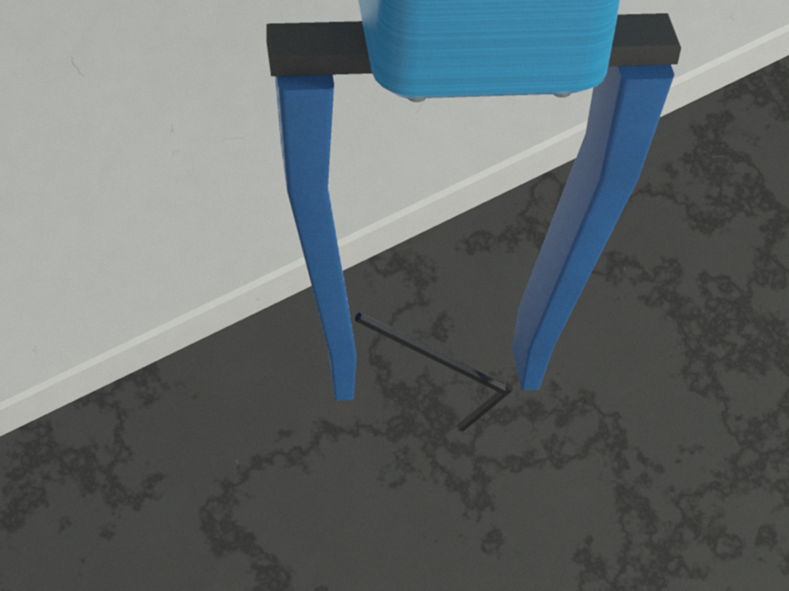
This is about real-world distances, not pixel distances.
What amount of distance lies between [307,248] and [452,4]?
9.5 cm

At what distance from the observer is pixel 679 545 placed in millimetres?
1550

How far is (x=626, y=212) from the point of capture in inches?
65.20

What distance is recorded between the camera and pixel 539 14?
400 mm

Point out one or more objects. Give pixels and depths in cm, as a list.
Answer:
- hex key [447, 362]: 51.8 cm

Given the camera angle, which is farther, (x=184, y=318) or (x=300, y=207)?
(x=184, y=318)

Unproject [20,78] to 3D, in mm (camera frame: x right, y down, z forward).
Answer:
(-149, -86, 730)

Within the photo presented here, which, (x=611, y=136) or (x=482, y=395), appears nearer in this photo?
(x=611, y=136)

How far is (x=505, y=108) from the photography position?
2.382 feet

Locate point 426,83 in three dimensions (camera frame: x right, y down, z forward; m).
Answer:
(0.007, -0.047, 0.410)

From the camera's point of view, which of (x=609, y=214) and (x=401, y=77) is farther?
(x=609, y=214)

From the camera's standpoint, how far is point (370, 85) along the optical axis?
0.729m

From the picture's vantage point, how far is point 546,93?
1.378ft

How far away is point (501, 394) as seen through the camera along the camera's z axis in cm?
53.1

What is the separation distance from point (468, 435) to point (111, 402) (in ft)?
1.021

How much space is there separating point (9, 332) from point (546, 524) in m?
0.923

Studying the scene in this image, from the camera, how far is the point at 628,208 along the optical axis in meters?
1.658

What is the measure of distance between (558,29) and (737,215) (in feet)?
4.203
